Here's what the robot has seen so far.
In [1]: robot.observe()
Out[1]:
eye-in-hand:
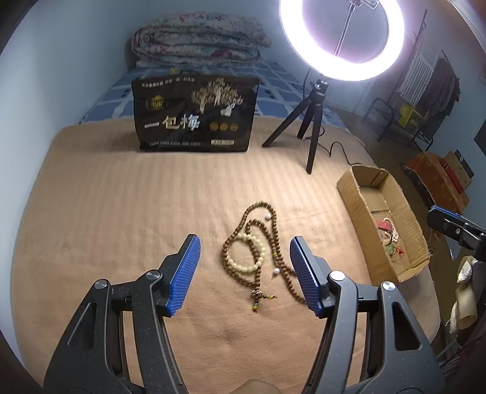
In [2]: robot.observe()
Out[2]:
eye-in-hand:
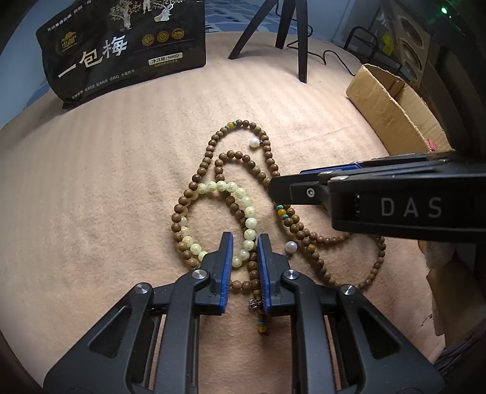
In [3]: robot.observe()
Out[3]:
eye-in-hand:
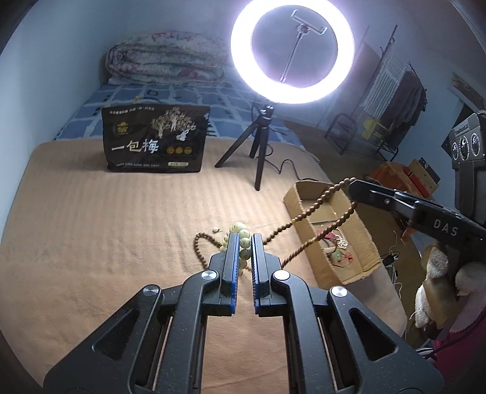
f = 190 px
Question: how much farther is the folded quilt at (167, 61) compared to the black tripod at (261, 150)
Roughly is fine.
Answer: About 331mm.

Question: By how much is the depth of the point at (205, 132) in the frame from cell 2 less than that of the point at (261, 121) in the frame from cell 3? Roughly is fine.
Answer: 234mm.

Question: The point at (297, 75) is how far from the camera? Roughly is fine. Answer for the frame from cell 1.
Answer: About 1447mm.

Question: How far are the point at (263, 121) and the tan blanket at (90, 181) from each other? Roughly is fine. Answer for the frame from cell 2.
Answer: About 177mm.

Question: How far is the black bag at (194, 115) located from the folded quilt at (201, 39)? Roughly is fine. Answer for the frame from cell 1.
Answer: About 742mm.

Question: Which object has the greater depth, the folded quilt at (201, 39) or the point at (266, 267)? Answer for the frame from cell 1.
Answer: The folded quilt at (201, 39).

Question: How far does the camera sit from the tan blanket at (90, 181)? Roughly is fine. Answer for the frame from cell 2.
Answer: About 127mm.

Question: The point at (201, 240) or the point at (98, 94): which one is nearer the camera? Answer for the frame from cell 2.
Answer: The point at (201, 240).

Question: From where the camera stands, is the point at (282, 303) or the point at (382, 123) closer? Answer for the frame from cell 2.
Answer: The point at (282, 303).

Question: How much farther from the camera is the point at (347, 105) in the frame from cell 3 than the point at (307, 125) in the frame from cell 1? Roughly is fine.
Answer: 1320mm.

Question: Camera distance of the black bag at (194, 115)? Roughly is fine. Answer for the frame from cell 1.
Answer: About 329mm.

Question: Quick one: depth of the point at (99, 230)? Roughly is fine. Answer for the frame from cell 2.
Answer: About 112mm.

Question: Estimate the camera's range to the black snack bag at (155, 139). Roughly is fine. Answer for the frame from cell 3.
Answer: About 362mm.

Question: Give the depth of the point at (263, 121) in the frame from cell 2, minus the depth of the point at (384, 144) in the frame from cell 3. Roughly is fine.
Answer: -1850mm.

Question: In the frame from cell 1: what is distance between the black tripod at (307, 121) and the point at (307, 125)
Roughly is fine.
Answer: About 16mm.

